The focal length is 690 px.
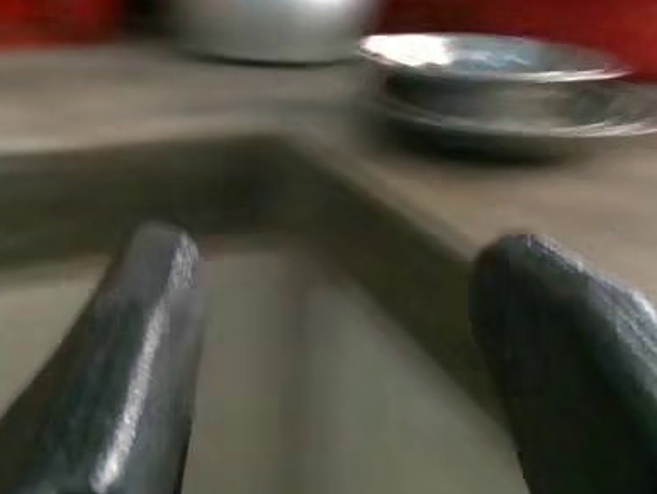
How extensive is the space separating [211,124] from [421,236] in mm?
186

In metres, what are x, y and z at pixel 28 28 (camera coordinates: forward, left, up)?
(0.702, 0.321, 0.234)

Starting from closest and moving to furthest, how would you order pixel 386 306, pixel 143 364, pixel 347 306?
pixel 143 364, pixel 386 306, pixel 347 306

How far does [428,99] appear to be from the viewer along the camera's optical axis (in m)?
0.440

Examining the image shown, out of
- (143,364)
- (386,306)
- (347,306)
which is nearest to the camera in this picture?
(143,364)

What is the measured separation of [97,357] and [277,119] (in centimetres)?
44.3

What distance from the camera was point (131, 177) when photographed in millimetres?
443

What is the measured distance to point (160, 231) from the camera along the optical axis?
9.3 cm

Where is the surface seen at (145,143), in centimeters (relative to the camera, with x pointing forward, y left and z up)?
(44.0, 12.0, 6.8)

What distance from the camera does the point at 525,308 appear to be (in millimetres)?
88

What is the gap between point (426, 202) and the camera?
0.364 m

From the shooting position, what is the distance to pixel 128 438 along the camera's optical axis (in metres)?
0.061

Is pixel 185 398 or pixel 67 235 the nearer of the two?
pixel 185 398

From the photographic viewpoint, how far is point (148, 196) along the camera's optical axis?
1.488 ft

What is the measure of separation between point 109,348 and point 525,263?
0.172ft

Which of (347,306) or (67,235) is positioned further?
(347,306)

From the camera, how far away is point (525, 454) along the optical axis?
0.298ft

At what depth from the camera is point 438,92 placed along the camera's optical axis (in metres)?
0.435

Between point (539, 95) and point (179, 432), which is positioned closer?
point (179, 432)

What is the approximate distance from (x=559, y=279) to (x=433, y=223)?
27.8 centimetres

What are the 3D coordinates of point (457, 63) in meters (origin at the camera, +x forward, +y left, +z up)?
(0.540, -0.100, 0.144)

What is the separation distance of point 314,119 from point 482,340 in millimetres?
411
